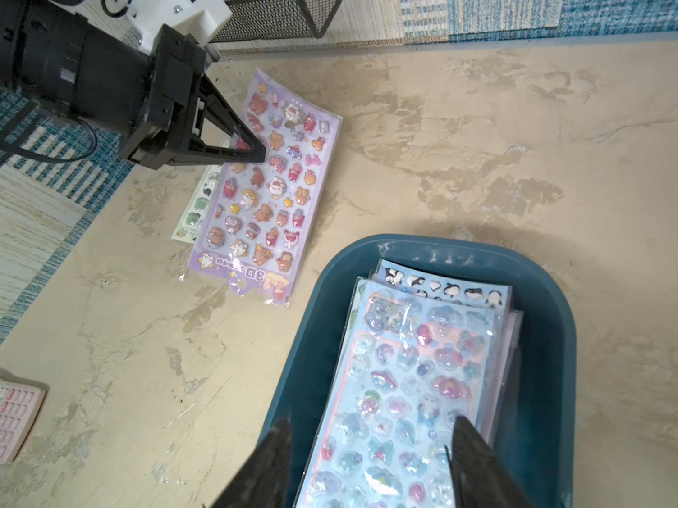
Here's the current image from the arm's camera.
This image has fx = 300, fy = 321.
Q1. In the end effector frame, what up/down move lines me up with the lilac sticker sheet located at (x=271, y=188)?
A1. 1.9 centimeters up

Q2. Along the line the hand is pointing, how far ahead of the fingertips does the lilac sticker sheet located at (x=271, y=188) lie?
A2. 24.2 centimeters

Q3. Estimate how much forward motion is left before the fingertips draw even with the storage box located at (x=547, y=374).
A3. 8.2 centimeters

Q4. Work out how far left or right the lilac sticker sheet located at (x=271, y=188) is from the claw.
A4. 10.1 centimeters left

Q5. How far to the side of the end effector does the storage box located at (x=547, y=374) lie?
A5. 11.1 centimeters right

